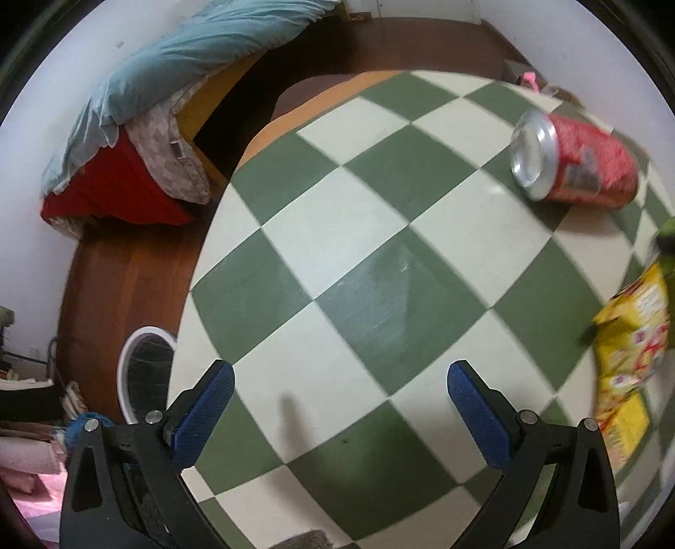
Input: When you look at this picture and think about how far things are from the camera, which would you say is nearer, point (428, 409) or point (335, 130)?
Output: Point (428, 409) is nearer the lens.
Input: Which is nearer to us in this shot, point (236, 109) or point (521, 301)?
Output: Should be point (521, 301).
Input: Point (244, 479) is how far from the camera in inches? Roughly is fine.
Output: Its depth is about 5 in.
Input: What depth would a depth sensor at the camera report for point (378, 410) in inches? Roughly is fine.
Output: 5 in.
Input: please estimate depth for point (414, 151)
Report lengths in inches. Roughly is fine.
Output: It's about 7 in away.
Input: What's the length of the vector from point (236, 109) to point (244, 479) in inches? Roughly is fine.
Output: Close to 56 in.
